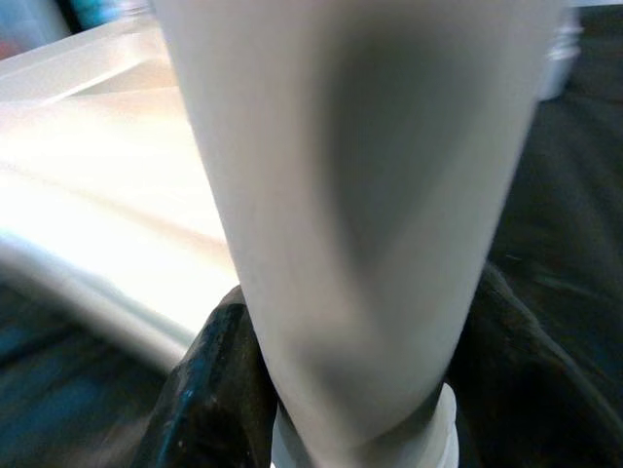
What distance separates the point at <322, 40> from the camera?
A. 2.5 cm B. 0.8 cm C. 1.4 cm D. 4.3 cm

D.

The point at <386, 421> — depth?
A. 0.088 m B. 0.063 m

B.

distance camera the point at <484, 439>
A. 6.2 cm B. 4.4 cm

A.

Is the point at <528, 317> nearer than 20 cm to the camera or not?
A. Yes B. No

A.

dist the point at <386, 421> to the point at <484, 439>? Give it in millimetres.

15 mm

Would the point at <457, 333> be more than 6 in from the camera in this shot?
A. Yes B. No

B.

